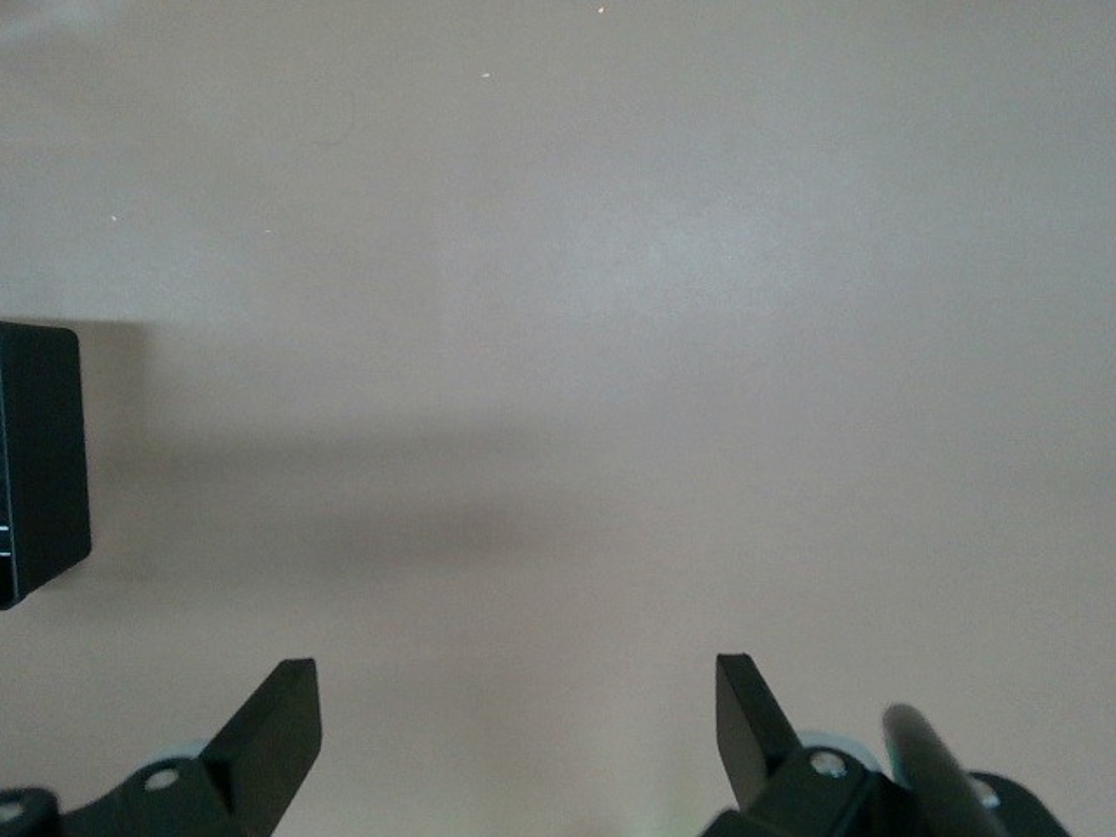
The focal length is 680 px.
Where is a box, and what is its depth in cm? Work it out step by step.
Location: (35, 459)
Opposite edges: (46, 326), (46, 583)
Size in the image = 583 - 326 = 257 px
Real size ≈ 22.5 cm
Distance = focal length · real size / size in the image = 680 · 22.5 / 257 = 59.5 cm
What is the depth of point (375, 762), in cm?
68.8
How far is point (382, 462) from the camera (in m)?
0.644
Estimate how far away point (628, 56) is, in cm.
58.9
